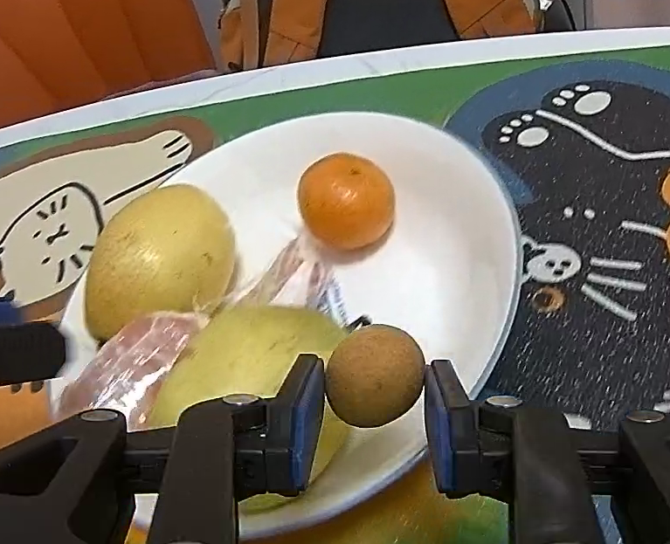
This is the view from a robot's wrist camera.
Does the surface at (28, 77) lie beyond 200 cm of the camera? Return a boolean.

false

Check which of the surface at (267, 417) and the surface at (144, 309) is farther from the camera.

the surface at (144, 309)

Based on this photo, what's the distance between the surface at (107, 84) and the surface at (129, 263)?

95.3 cm

Is the camera more than 200 cm away from the surface at (107, 84)? Return a boolean.

false

What is the depth separation between the surface at (542, 430) and the surface at (129, 263), the farther of the two?

17.1 cm

